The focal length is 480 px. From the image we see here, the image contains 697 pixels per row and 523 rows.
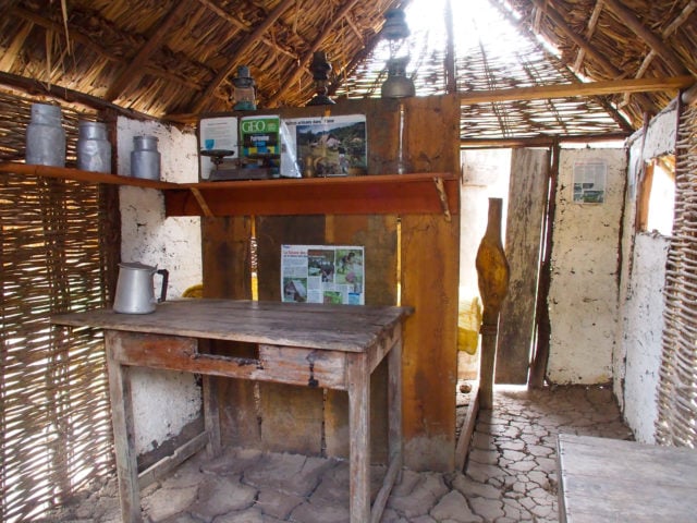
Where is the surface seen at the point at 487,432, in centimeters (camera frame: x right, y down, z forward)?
(98, 120, 336)

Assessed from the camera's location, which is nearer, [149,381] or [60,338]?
[60,338]

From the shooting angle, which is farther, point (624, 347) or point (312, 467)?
point (624, 347)

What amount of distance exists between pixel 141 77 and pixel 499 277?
262 cm

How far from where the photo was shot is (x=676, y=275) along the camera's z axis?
2.54m

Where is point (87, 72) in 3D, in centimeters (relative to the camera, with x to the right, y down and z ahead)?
(-129, -94, 236)

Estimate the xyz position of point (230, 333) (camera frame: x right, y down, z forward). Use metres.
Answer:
(-0.49, 0.30, 1.96)

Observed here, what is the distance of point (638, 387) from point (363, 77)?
3108 millimetres

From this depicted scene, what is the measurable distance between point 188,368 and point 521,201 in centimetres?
321

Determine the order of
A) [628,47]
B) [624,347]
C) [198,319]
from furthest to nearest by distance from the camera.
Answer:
[624,347], [628,47], [198,319]

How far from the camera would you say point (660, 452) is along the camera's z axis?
126 centimetres

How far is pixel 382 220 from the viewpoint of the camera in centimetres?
272

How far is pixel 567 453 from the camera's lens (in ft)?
4.14

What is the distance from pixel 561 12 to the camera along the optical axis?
9.97ft

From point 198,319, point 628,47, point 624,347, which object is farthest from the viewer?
point 624,347

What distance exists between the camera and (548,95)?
2611 mm

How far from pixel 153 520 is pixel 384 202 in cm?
203

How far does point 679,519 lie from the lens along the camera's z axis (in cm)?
99

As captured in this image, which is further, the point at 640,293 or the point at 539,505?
the point at 640,293

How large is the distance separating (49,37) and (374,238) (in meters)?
1.81

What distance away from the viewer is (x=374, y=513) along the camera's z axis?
218 cm

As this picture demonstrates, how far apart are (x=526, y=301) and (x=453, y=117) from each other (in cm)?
222

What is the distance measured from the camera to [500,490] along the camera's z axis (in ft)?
8.56
